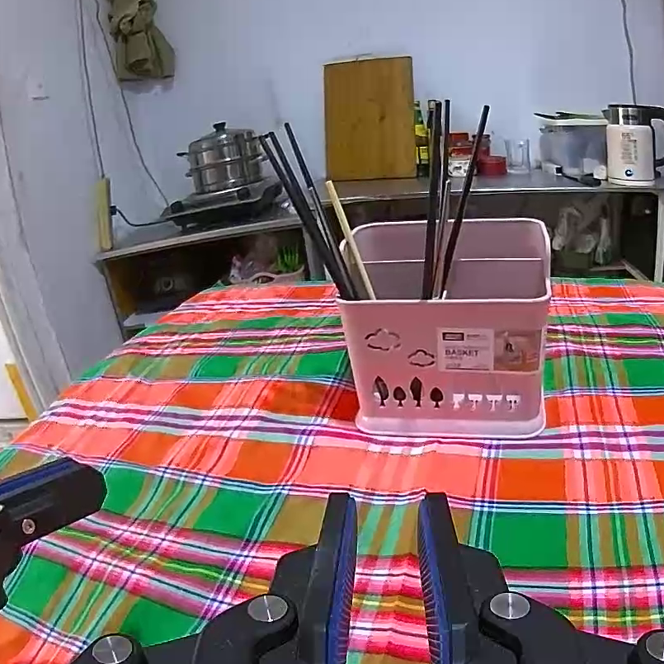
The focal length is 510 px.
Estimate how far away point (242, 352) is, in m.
0.532
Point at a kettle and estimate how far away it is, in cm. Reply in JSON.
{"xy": [631, 143], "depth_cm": 118.9}
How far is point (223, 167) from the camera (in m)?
1.442
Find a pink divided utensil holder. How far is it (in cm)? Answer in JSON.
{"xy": [452, 366], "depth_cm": 35.6}
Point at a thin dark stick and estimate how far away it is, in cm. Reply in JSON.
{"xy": [448, 261], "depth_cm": 33.2}
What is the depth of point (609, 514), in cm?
28.5
